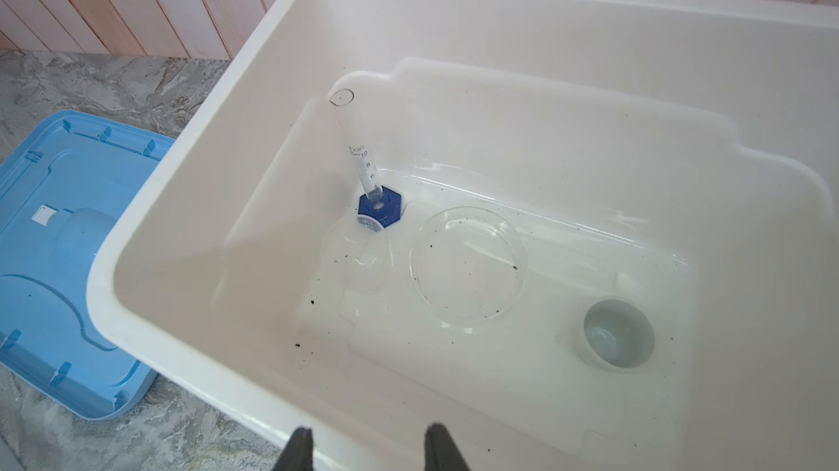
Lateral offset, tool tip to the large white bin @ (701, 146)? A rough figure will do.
Laterally, the large white bin lies away from the gripper tips by 20 centimetres right.
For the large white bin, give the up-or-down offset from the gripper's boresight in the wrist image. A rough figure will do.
In the wrist view, the vertical jog that puts the tool tip in line with the large white bin is 3 centimetres up.
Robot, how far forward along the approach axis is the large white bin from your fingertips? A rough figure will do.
Projected onto the approach axis, the distance from the fingertips to the large white bin comes to 15 centimetres.
